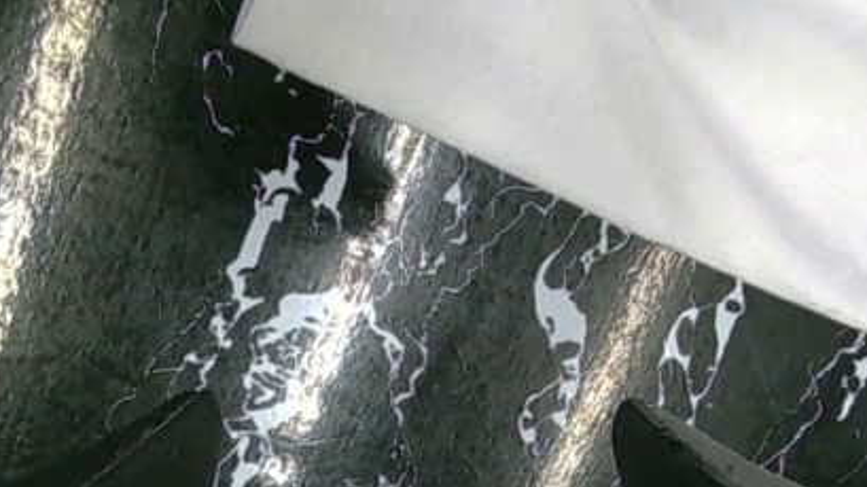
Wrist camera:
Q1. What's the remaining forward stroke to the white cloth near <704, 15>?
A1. Around 5.6 inches

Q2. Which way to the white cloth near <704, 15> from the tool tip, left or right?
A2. Right

